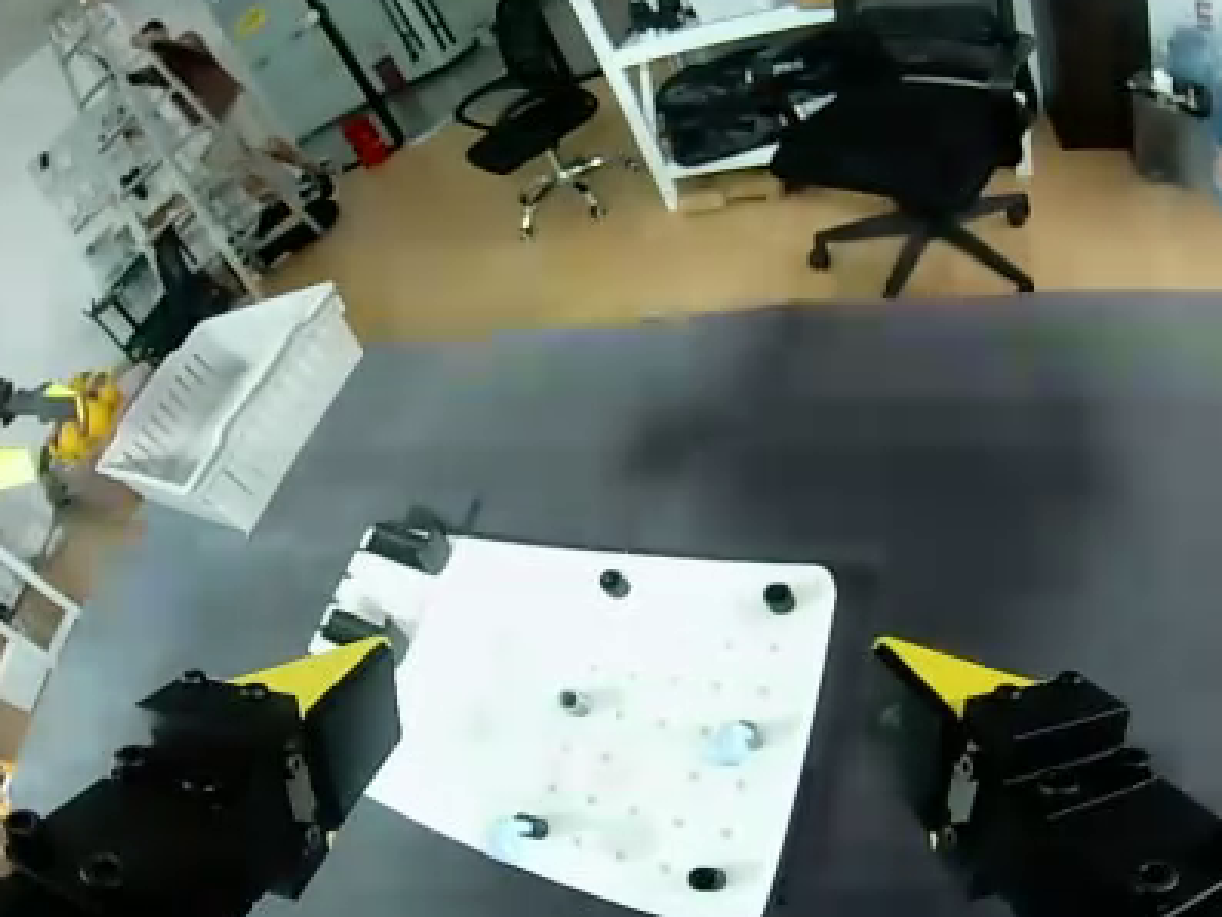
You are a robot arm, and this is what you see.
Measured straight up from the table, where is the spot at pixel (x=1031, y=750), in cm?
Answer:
16.9
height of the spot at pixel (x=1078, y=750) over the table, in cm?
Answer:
16.5
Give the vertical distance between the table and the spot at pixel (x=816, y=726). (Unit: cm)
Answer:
0.0
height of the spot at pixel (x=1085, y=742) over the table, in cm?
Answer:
16.5
